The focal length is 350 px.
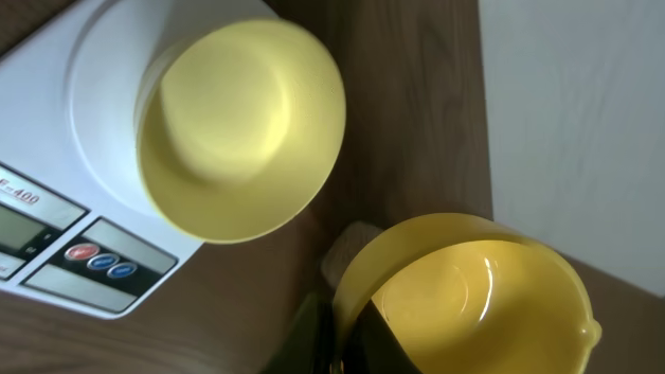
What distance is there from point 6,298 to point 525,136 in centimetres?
64.5

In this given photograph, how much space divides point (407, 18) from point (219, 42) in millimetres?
229

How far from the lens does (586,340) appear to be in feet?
0.315

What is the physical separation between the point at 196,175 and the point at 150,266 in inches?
3.24

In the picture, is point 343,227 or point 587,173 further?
point 587,173

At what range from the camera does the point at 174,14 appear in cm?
16.7

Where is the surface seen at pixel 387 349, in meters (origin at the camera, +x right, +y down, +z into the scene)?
(0.010, 0.029, 0.061)

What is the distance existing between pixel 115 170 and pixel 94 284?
8.8 centimetres

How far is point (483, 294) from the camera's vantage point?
0.361 feet

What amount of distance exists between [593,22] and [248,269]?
43.6 centimetres

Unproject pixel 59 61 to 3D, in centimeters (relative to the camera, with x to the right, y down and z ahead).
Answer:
(-12.3, -5.7, 15.6)

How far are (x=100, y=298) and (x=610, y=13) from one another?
0.507 m

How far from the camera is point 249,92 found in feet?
0.668

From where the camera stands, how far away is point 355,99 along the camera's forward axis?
1.108 ft

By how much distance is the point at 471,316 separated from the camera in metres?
0.112

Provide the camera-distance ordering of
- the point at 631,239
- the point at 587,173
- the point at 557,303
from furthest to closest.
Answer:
the point at 631,239, the point at 587,173, the point at 557,303

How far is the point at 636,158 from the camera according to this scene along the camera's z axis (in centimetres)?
45.8

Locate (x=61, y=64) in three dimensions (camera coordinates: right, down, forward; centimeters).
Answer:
(-12.3, -5.6, 15.6)

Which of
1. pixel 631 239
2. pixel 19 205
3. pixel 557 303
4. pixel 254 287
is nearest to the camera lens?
pixel 557 303

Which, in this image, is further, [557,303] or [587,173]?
[587,173]

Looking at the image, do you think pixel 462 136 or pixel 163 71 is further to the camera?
pixel 462 136

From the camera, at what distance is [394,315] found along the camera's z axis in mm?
107

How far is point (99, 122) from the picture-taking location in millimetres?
165
